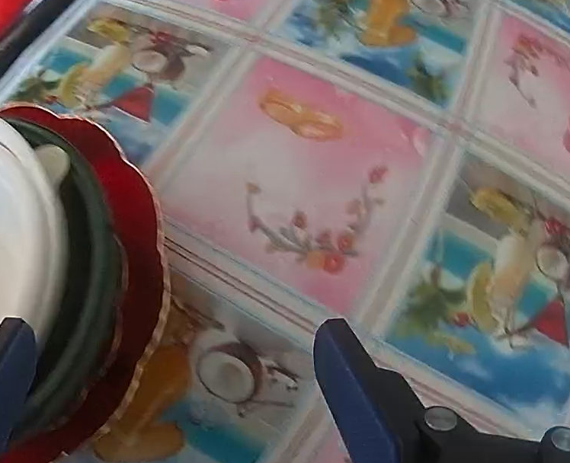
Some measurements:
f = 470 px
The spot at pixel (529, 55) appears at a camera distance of 304 millimeters.
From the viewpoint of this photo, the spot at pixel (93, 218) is 174 millimeters away.
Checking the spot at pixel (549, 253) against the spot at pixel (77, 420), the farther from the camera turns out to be the spot at pixel (549, 253).
